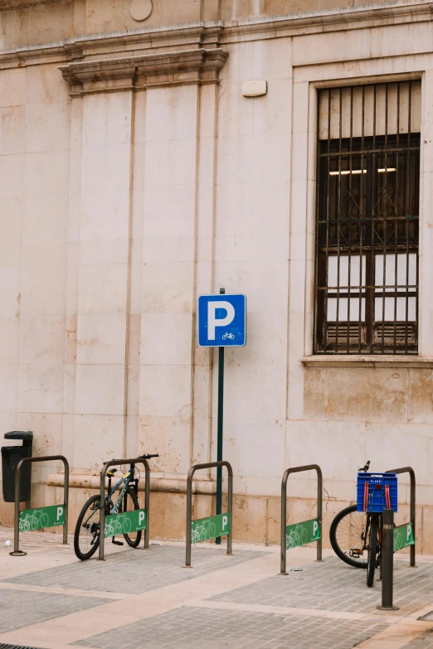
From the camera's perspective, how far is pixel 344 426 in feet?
39.7

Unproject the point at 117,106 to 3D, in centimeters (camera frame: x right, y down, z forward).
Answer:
(-134, -295, 1344)

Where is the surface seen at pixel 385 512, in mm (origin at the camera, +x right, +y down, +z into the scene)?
(1502, 1676, 8836)

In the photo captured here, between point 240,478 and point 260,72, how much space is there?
522cm

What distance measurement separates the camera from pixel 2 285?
14.1 m

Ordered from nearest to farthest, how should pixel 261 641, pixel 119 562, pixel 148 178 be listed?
pixel 261 641, pixel 119 562, pixel 148 178

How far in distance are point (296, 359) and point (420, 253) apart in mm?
2008

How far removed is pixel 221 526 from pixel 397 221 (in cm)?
432

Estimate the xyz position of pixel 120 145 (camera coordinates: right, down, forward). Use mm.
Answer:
(-1293, -2418, 13398)

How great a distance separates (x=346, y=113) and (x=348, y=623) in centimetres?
693

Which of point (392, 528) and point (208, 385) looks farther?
point (208, 385)

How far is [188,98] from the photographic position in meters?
13.1

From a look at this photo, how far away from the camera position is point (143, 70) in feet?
43.5

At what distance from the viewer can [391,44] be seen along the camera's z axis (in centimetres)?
1219

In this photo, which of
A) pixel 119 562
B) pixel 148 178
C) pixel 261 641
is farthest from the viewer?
pixel 148 178

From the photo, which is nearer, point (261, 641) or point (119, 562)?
point (261, 641)

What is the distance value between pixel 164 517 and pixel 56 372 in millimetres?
2553

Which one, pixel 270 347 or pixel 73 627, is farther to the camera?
pixel 270 347

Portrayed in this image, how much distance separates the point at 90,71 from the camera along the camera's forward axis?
13.5m

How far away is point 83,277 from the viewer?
44.0ft

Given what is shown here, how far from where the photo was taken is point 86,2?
13.7m

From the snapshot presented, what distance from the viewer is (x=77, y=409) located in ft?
43.7

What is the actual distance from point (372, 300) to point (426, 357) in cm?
111
